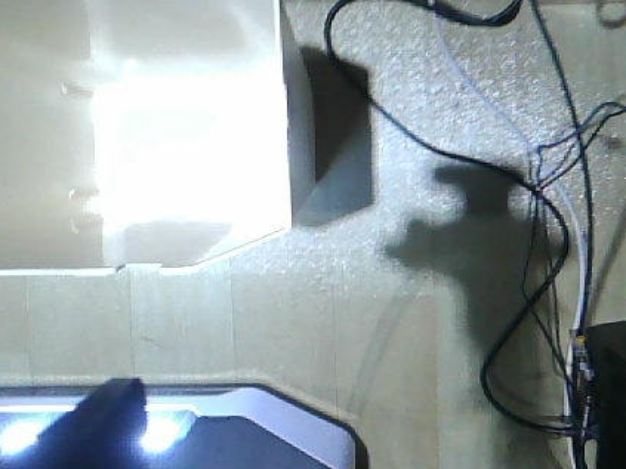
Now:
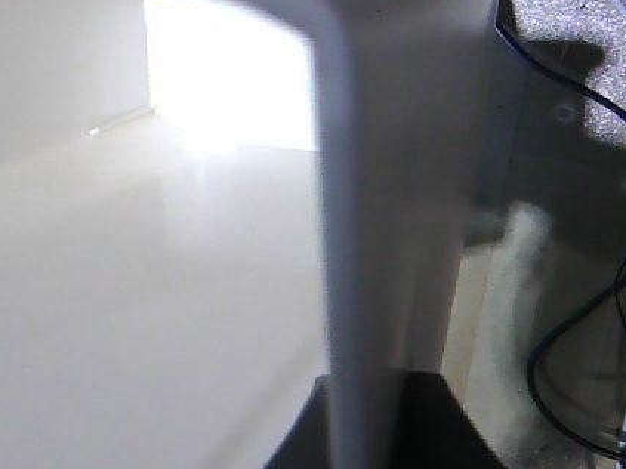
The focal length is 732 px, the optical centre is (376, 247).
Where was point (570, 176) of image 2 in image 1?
[478, 225]
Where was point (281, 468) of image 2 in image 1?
on the gripper
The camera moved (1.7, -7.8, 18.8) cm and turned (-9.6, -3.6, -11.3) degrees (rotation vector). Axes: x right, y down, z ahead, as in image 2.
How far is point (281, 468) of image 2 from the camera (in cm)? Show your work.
Same point in image 1: it moves with the camera, so can't triangulate
Estimated depth: about 8.7 cm
